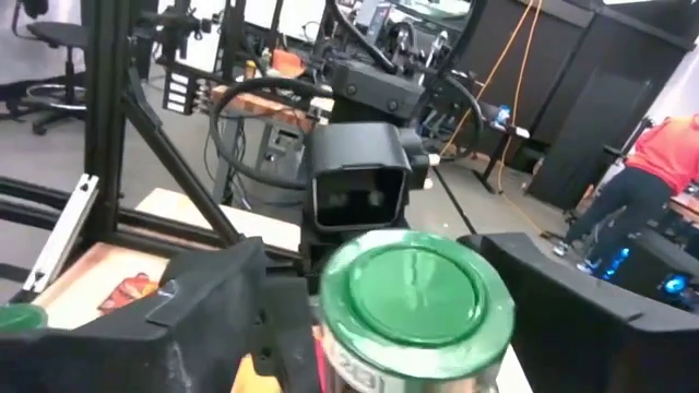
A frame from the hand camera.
[request] I need to know: is the lid at (x=415, y=289) nearer the camera than the point at (x=346, y=222) is?
[reply] Yes.
[request] What's the straight distance from the lid at (x=415, y=289) over to the point at (x=56, y=156)? No need to be exact. Use a full sentence.
[reply] The segment joining the lid at (x=415, y=289) and the point at (x=56, y=156) has a length of 2.8 m.
[request] How far is the point at (x=525, y=171) from me, looking through this camera? No need to be exact. Use a full sentence.
[reply] In camera coordinates, the point at (x=525, y=171) has a depth of 5.0 m.
[request] Checking: how far is the point at (x=604, y=20) from my camera right now? No need to be exact. Use a full sentence.
[reply] In camera coordinates, the point at (x=604, y=20) has a depth of 4.1 m.
[request] Has the point at (x=56, y=156) got more than 4.2 m of space between it and the camera?
[reply] No.
[request] Depth estimate for the point at (x=660, y=249), please. No need to be exact. Use a full sentence.
[reply] Relative to the camera, the point at (x=660, y=249) sits at a depth of 2.7 m.
[request] For this image, determine the depth of the point at (x=603, y=63). No need to be exact. Use a full sentence.
[reply] From the look of it, the point at (x=603, y=63) is 4.2 m from the camera.
[request] How far does the point at (x=673, y=294) lie from the point of view of this shot? No need to be exact. Use a full sentence.
[reply] Relative to the camera, the point at (x=673, y=294) sits at a depth of 2.6 m.
